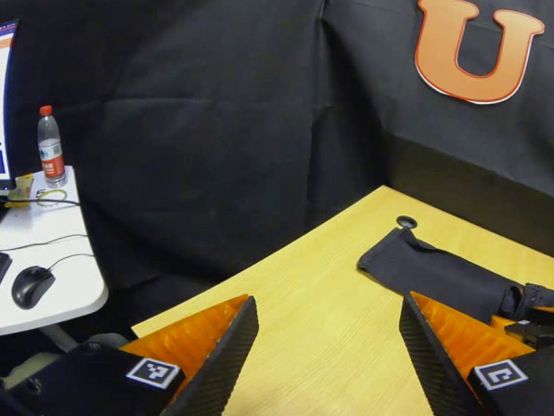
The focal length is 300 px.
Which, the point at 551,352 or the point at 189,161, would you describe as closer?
the point at 551,352

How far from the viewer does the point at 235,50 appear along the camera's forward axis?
61.0 cm

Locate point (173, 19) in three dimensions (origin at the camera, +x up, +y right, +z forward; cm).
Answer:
(44.2, -25.2, 49.1)

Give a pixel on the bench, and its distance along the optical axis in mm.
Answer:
[322,344], 388 mm

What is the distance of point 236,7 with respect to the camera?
54.2cm

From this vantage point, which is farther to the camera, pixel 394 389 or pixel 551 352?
pixel 394 389

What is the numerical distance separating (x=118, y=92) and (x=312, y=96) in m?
0.526

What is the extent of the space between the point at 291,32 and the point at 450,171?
58.9 cm

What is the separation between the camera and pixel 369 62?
0.668 meters

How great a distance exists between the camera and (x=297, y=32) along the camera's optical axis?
65.7 centimetres

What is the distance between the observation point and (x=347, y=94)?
76.4 centimetres

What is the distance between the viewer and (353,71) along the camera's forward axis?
71.5 cm

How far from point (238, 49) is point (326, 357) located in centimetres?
72.2

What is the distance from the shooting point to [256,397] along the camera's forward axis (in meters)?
0.311

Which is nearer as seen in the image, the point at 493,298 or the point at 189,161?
the point at 493,298

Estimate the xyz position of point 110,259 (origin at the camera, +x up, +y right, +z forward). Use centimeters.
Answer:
(-17.0, -47.4, 73.4)

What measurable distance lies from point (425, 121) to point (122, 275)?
0.966 metres

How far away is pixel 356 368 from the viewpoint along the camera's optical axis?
0.347 m
